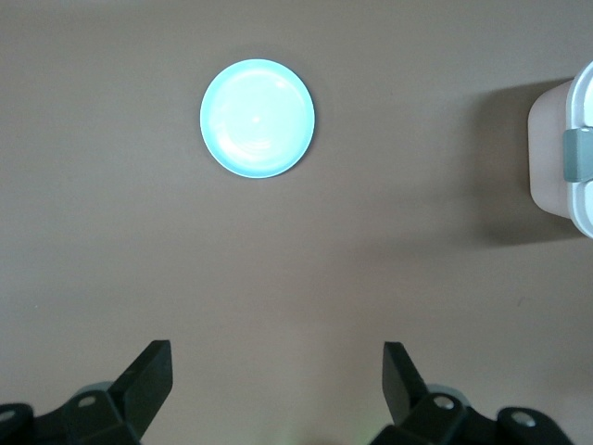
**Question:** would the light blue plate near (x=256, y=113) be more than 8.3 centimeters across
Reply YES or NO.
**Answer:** YES

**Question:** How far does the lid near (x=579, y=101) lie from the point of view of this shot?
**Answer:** about 426 millimeters

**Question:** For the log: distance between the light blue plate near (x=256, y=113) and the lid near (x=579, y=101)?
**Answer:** about 437 millimeters

